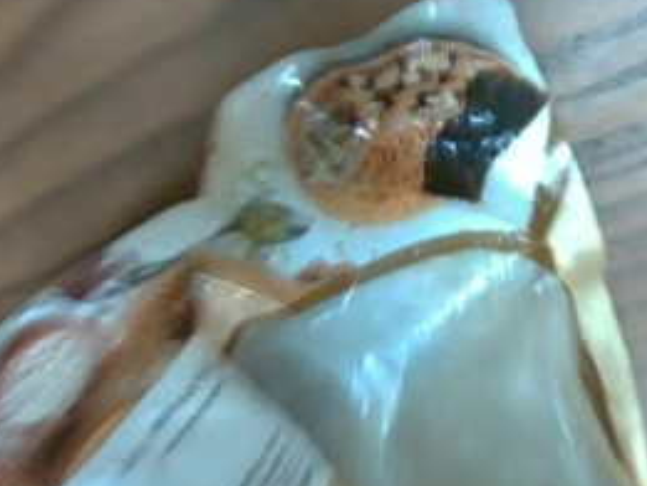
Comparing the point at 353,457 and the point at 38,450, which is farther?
the point at 353,457

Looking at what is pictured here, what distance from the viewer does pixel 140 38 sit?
0.537 ft

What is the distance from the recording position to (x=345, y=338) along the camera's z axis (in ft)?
0.473

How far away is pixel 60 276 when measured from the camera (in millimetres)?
179

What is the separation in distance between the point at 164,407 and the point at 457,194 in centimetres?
6.0

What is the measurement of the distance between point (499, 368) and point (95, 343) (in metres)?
0.073

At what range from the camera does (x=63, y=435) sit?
128mm

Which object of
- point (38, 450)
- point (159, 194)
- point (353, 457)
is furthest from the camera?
point (159, 194)

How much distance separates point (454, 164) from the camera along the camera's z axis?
0.138 meters

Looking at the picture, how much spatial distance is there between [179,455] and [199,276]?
0.029 meters

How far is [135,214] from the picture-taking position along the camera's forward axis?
0.172m

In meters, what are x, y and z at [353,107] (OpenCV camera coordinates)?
(0.005, -0.023, 0.137)

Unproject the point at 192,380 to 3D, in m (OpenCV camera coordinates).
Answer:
(-0.021, 0.023, 0.134)

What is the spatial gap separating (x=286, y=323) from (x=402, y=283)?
0.021 meters

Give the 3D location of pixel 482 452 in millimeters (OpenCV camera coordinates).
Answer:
(31, 41, 155)

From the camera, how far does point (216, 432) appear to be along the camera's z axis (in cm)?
13.5

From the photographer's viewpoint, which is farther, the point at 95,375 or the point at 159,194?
the point at 159,194

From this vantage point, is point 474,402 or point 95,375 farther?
point 474,402

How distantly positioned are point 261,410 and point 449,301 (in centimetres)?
3.8

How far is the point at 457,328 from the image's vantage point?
5.82 inches

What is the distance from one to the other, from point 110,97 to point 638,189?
106 mm

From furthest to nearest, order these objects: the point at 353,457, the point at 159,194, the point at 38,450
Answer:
the point at 159,194 → the point at 353,457 → the point at 38,450

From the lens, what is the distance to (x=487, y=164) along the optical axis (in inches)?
5.43
